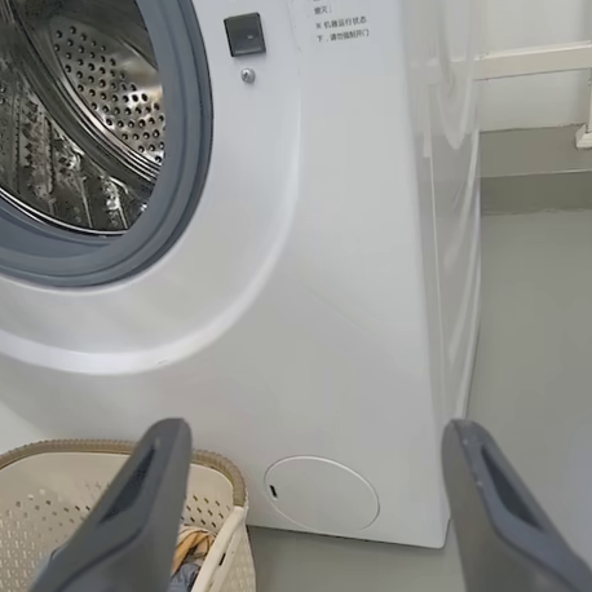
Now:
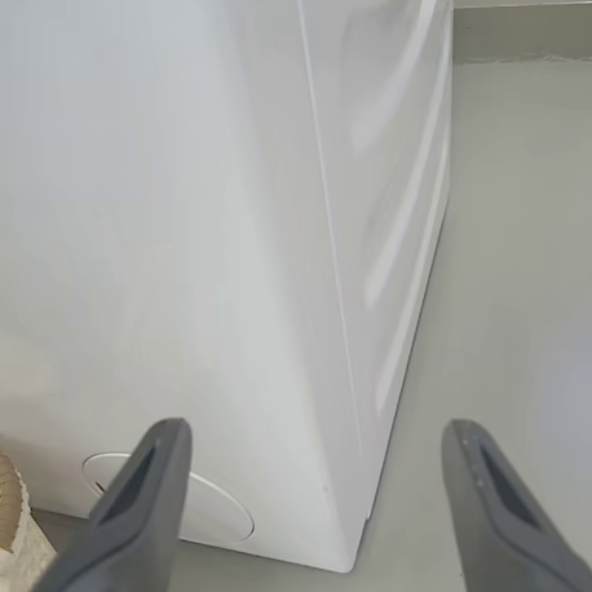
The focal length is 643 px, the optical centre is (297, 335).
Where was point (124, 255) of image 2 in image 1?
[347, 318]
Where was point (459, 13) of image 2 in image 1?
[482, 181]
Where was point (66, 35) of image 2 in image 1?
[351, 219]
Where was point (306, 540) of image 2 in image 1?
[416, 524]
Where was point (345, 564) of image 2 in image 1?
[441, 542]
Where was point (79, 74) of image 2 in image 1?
[351, 234]
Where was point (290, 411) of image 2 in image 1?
[423, 409]
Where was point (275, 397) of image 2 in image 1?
[416, 400]
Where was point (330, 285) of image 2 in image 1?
[444, 338]
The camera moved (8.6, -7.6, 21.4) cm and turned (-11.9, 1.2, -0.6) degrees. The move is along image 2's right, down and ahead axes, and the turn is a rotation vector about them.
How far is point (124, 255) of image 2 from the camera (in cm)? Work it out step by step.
In image 1: (347, 318)
Lens distortion: small
Without the rotation = (347, 318) rotated by (11.9, -1.2, 0.6) degrees = (336, 182)
Shift in x = 336 - 124 = 212 px
Pixels from centre = 336 - 297 = 39 px
Depth = (focal length · move right - pixels from centre · move ahead) / shift = (643 · 8.6 - 39 · 21.4) / 212 = (5529.8 - 834.6) / 212 = 4695.2 / 212 = 22.1 cm
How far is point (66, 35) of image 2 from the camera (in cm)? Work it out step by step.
In image 1: (351, 219)
Lens distortion: small
Without the rotation = (351, 219) rotated by (11.9, -1.2, 0.6) degrees = (342, 74)
Shift in x = 342 - 66 = 276 px
Pixels from centre = 342 - 297 = 45 px
Depth = (focal length · move right - pixels from centre · move ahead) / shift = (643 · 8.6 - 45 · 21.4) / 276 = (5529.8 - 963) / 276 = 4566.8 / 276 = 16.5 cm
